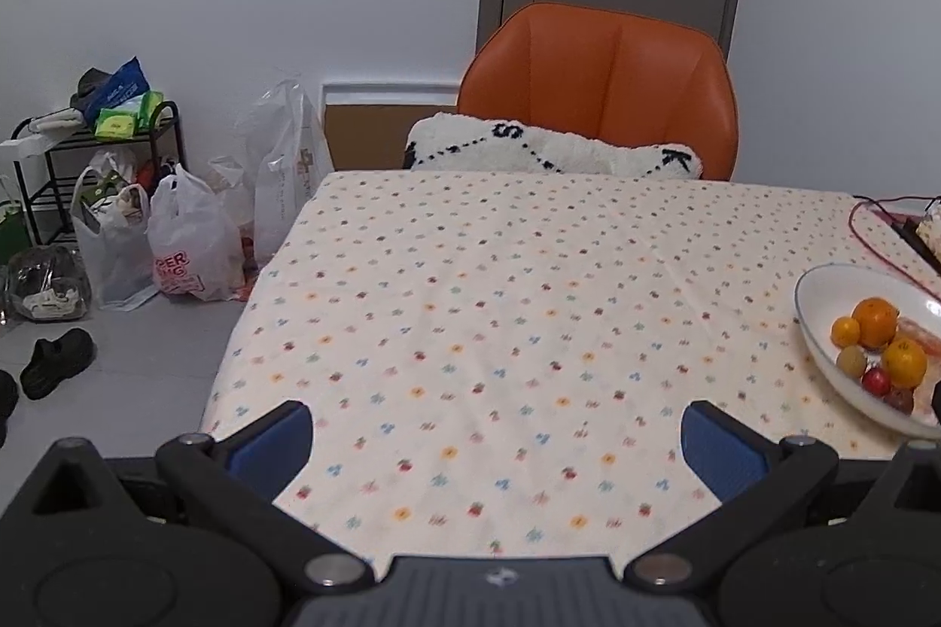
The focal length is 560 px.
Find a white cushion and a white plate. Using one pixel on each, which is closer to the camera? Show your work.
White cushion: pixel (552, 150), depth ~ 87.4 cm
White plate: pixel (816, 297), depth ~ 41.4 cm
Comparison: 41.4 < 87.4
Answer: white plate
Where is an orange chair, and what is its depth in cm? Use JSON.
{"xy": [605, 94], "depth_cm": 94.6}
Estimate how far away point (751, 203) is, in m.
0.627
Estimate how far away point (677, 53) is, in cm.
87.6
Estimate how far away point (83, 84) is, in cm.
139.8
